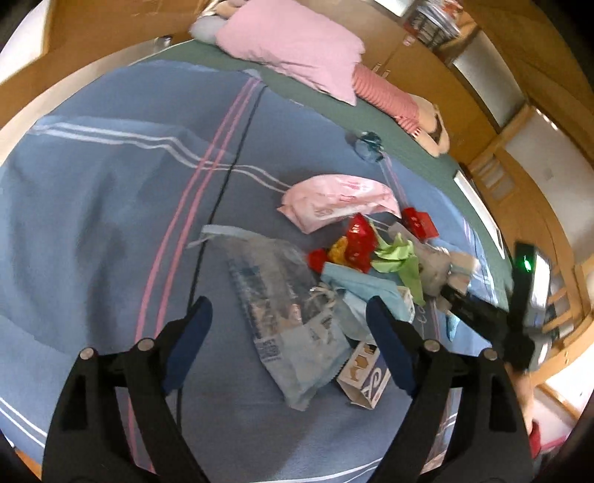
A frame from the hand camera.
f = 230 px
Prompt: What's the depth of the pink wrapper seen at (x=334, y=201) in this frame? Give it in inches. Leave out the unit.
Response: 9.4

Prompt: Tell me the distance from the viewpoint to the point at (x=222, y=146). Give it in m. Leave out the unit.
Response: 0.261

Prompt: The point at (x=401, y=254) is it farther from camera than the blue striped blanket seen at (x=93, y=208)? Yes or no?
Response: yes

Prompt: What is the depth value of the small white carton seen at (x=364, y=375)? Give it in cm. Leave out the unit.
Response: 15.7

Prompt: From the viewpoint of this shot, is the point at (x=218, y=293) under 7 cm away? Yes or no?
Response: no

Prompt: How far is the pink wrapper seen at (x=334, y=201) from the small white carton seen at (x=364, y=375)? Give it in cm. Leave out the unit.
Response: 17.4

